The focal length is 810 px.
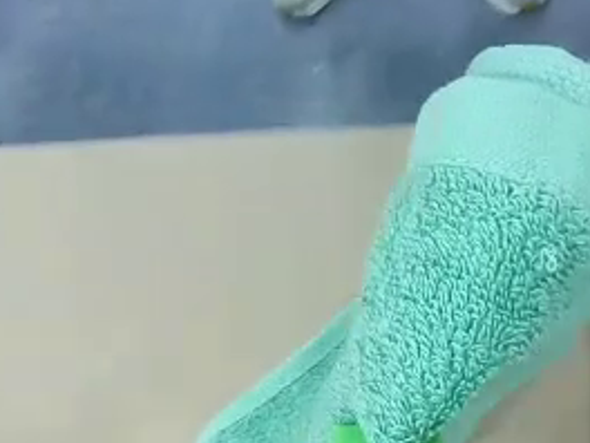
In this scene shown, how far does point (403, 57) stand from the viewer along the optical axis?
1.352 meters

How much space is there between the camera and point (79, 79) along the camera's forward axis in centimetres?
154.2

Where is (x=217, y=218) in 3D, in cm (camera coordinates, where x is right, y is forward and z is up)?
(-3.8, 39.4, 0.2)

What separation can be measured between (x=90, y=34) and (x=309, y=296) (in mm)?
1326

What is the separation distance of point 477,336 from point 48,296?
12.78 inches

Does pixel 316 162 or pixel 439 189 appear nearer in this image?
pixel 439 189

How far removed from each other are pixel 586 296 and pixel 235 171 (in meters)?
0.280

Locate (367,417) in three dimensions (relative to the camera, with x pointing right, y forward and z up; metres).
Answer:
(0.012, 0.133, -0.033)

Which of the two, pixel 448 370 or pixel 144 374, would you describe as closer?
pixel 448 370

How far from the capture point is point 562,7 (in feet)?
4.237

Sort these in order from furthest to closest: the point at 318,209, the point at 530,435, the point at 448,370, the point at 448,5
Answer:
the point at 448,5
the point at 318,209
the point at 530,435
the point at 448,370

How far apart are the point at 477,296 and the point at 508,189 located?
18mm

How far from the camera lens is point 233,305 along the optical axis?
1.248 feet

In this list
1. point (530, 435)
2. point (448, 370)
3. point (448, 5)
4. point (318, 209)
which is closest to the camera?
point (448, 370)

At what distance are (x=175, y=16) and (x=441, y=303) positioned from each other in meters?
1.460

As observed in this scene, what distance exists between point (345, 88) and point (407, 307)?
49.68 inches

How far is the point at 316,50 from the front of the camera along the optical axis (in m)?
1.403

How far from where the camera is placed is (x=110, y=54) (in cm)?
153.4

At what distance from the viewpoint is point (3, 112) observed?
157.9cm

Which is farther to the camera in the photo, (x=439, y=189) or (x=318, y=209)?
(x=318, y=209)

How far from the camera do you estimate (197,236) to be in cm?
39.5

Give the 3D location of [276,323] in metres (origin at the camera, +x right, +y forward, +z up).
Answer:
(-0.009, 0.373, -0.047)

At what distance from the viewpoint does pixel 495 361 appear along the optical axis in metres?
0.129
